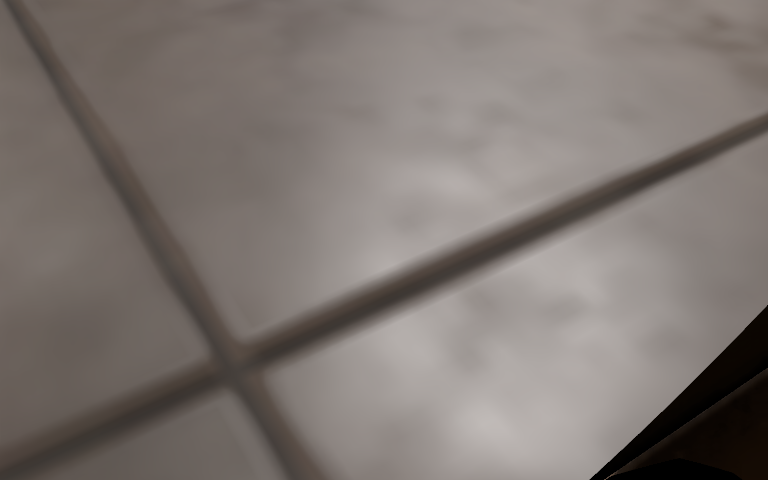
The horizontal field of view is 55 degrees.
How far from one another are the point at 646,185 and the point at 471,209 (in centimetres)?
5.9

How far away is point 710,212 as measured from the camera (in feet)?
0.743

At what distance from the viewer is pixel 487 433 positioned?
167 mm

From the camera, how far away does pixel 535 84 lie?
10.85 inches

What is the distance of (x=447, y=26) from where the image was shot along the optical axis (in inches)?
12.03

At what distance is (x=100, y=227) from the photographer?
0.687 feet

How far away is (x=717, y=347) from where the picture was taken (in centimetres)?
18.8

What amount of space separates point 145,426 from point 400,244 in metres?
0.084

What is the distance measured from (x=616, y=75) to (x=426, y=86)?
0.247 ft

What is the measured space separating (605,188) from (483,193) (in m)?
0.040

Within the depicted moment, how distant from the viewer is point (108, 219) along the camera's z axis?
0.695 feet

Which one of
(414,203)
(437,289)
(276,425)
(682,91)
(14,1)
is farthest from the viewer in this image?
(14,1)

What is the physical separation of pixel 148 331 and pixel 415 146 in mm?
107

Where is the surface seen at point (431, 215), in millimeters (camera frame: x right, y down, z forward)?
(14, -7, 220)

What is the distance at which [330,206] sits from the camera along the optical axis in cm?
22.0

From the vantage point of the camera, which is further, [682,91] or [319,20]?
[319,20]

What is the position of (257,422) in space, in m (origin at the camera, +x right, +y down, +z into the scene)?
(-0.029, 0.041, 0.166)

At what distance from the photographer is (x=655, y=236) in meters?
0.217

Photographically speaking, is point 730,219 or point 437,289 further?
point 730,219

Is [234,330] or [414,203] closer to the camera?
[234,330]

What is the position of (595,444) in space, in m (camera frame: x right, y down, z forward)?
(0.048, 0.046, 0.166)

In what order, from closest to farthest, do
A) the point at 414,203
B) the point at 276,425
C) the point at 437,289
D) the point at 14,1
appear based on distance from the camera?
the point at 276,425, the point at 437,289, the point at 414,203, the point at 14,1
